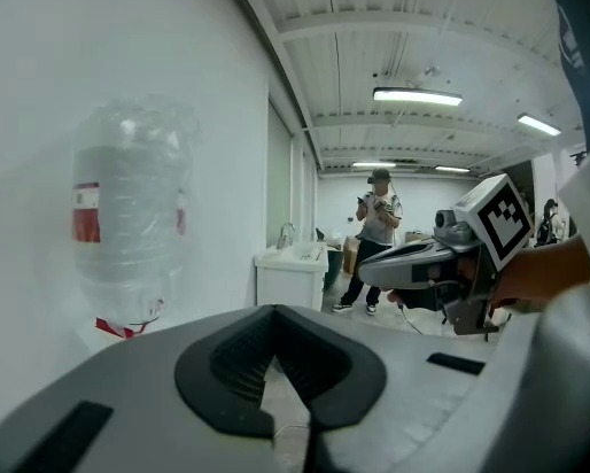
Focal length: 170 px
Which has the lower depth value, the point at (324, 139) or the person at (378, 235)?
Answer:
The person at (378, 235).
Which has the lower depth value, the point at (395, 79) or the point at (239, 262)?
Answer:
The point at (239, 262).
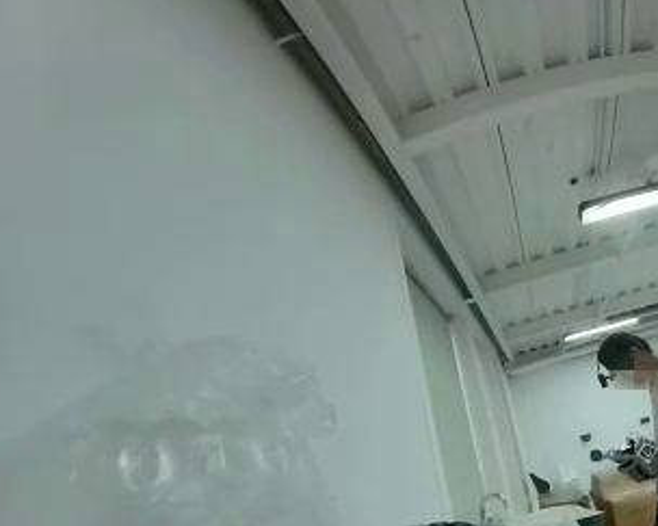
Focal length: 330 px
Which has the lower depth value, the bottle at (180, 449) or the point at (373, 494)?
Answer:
The bottle at (180, 449).
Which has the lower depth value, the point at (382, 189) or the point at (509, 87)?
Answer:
The point at (509, 87).
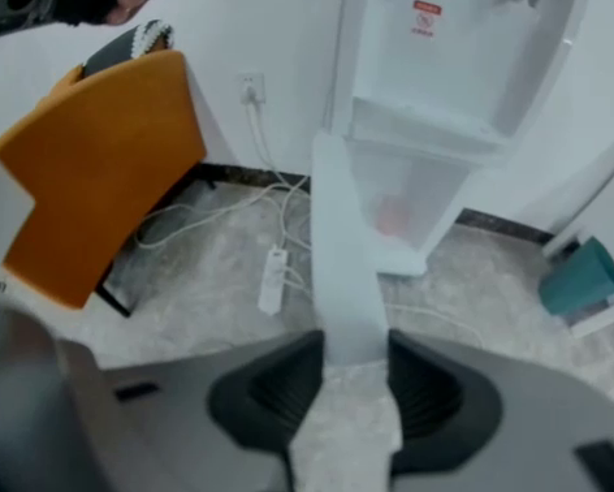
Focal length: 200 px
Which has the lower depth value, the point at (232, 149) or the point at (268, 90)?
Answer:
The point at (268, 90).
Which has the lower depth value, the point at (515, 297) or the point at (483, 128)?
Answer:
The point at (483, 128).
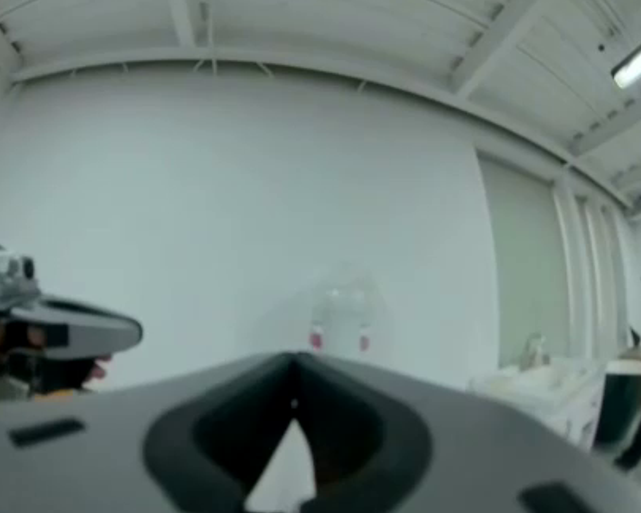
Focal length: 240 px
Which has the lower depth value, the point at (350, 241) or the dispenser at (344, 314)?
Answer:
The dispenser at (344, 314).
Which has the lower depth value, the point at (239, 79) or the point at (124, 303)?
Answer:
The point at (124, 303).
